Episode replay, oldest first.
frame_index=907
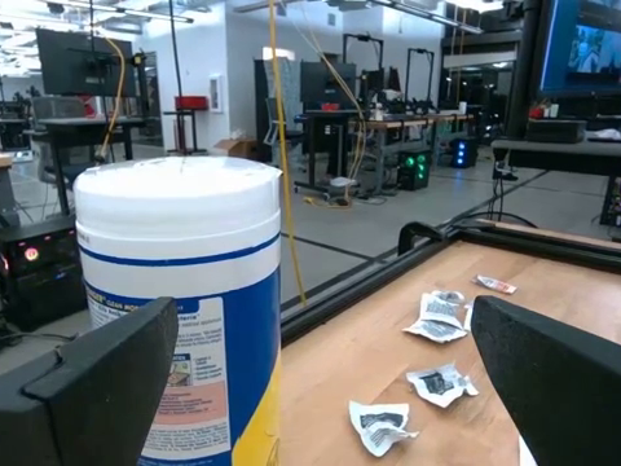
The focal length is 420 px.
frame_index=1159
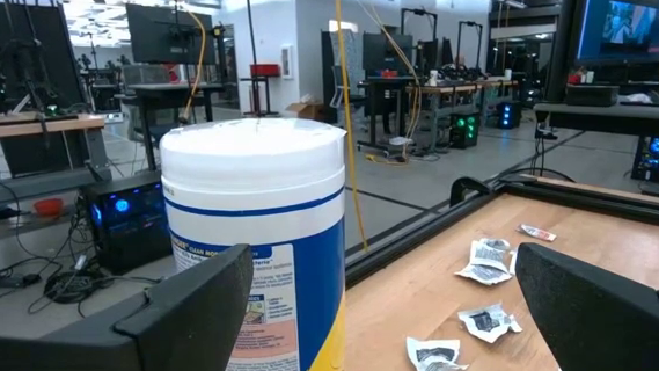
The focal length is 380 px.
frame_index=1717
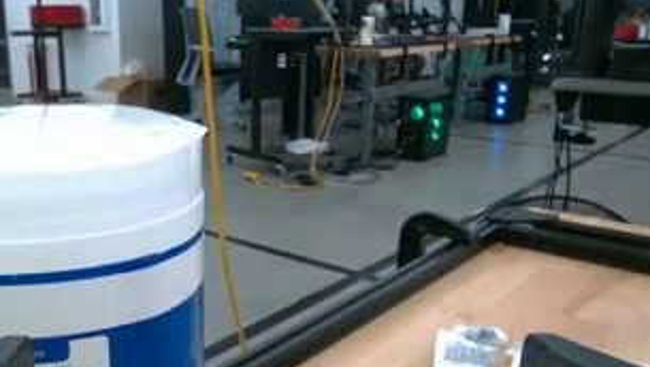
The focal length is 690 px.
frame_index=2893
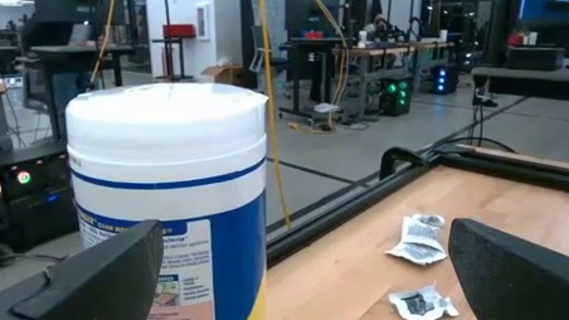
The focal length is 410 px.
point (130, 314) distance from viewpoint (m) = 0.09
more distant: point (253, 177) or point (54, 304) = point (253, 177)
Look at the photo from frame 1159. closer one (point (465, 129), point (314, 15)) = point (465, 129)
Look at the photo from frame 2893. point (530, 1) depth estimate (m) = 1.01
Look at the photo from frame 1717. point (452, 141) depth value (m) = 5.70
